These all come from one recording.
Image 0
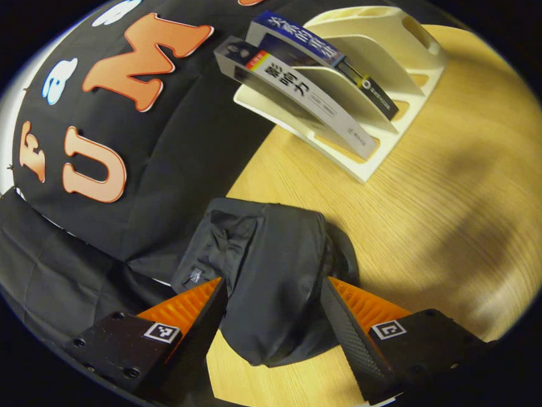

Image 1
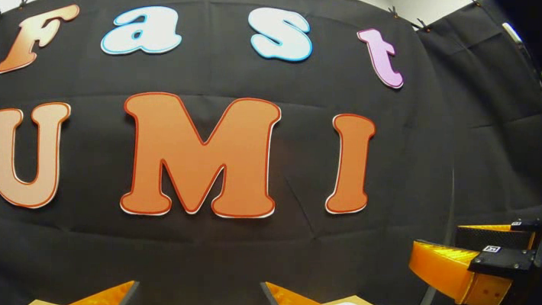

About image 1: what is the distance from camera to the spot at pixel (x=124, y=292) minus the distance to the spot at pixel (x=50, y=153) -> roughly -12.8 inches
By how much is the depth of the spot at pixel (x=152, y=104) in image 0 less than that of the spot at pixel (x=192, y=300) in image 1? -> 3.7 inches
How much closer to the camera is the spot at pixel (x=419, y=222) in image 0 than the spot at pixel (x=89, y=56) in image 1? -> 12.0 inches
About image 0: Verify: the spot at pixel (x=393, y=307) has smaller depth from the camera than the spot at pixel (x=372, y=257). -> yep
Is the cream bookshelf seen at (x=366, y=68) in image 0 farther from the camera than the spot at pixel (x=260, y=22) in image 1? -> nope
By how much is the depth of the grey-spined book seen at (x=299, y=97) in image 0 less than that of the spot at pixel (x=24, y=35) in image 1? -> 8.3 inches
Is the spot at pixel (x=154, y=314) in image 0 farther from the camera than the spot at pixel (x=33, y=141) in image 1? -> nope
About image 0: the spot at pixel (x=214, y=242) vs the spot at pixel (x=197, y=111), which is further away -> the spot at pixel (x=197, y=111)
